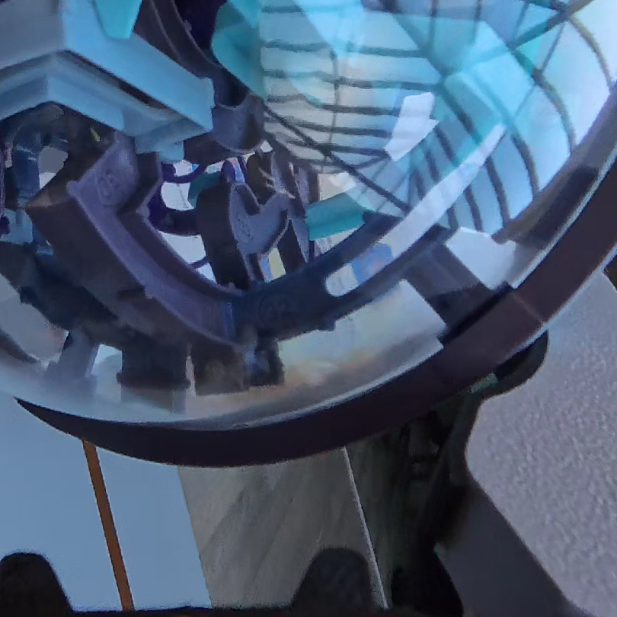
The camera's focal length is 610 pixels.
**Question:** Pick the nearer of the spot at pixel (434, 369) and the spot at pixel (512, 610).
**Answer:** The spot at pixel (512, 610).

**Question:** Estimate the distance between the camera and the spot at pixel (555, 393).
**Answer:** 8.9 cm.

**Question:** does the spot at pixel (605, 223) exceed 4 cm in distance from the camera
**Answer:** Yep.

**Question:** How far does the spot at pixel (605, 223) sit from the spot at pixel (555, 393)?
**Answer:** 2.5 cm.

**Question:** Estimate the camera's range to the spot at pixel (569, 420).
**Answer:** 8.5 cm.

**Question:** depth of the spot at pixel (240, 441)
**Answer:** 10.4 cm.

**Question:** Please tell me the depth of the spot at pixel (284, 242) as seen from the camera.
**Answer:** 8.7 cm.

